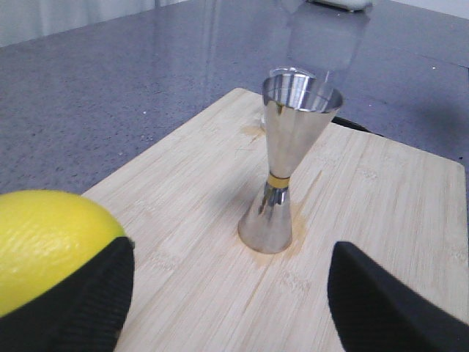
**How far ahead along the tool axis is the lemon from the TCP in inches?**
1.9 inches forward.

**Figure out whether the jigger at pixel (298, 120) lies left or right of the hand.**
Right, as far as I can tell.

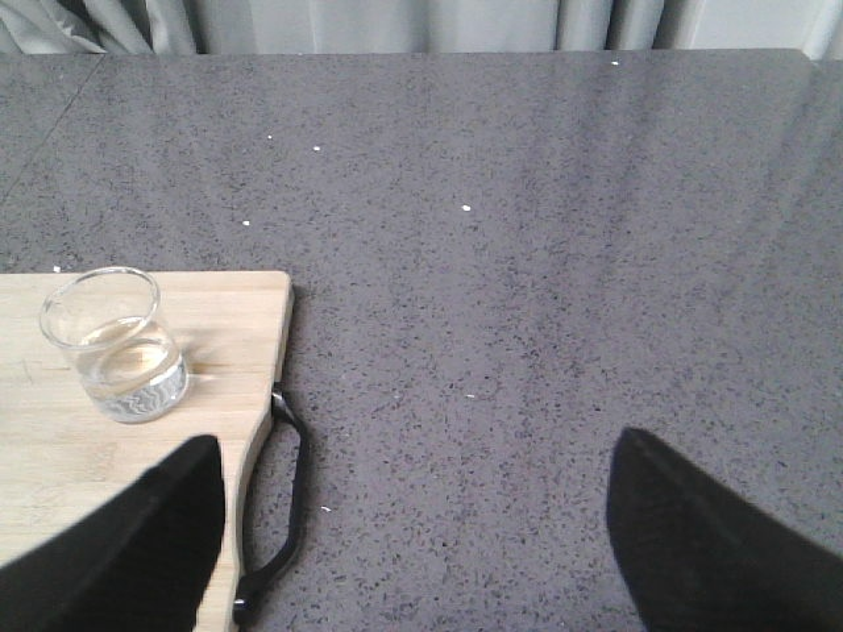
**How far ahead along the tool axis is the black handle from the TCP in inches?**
4.2 inches forward.

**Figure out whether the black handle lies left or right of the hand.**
Left, as far as I can tell.

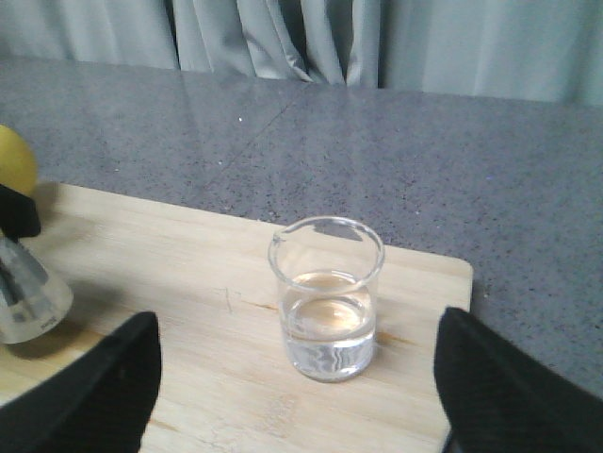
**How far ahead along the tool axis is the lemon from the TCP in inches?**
8.2 inches forward.

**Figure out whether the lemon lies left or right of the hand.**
Left, as far as I can tell.

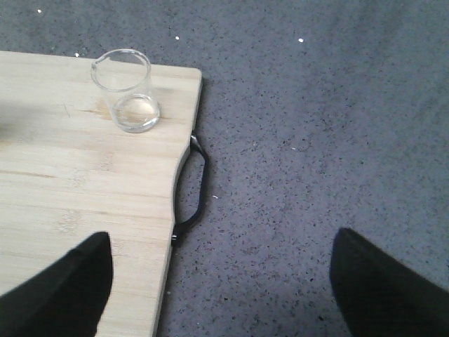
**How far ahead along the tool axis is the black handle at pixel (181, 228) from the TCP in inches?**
5.7 inches forward.

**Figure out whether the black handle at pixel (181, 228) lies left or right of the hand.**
Left, as far as I can tell.

